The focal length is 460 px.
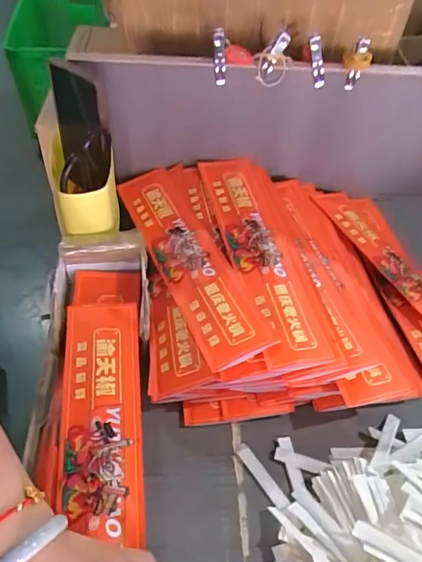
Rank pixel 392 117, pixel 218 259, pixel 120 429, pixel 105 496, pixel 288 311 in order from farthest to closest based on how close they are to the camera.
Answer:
pixel 392 117
pixel 218 259
pixel 288 311
pixel 120 429
pixel 105 496

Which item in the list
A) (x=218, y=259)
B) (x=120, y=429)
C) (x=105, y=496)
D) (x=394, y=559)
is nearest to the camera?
(x=394, y=559)

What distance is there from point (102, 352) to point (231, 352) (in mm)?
134

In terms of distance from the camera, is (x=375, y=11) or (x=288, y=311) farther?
(x=375, y=11)

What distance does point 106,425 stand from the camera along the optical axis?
42.7 cm

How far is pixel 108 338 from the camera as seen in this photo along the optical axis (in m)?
0.482

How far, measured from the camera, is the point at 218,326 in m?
0.464

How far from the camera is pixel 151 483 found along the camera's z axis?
43.4cm

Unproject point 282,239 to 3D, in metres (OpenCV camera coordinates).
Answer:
(0.088, -0.051, 0.559)

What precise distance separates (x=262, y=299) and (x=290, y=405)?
113mm

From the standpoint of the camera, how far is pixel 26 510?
0.313 meters

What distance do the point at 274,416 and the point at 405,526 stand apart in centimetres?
15.2

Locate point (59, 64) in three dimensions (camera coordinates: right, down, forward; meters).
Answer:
(-0.172, -0.245, 0.519)

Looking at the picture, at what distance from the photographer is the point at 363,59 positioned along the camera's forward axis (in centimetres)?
55.9

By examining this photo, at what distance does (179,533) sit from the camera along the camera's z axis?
406 mm

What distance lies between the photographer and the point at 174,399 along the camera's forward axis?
1.534ft

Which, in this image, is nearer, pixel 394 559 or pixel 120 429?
pixel 394 559

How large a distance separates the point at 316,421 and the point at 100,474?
0.741ft

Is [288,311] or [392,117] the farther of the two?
[392,117]

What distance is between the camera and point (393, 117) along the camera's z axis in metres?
0.584

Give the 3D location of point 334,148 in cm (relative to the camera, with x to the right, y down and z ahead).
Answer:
(17.4, -18.8, 65.1)

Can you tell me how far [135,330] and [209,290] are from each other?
0.307ft

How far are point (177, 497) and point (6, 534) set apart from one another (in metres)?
0.166
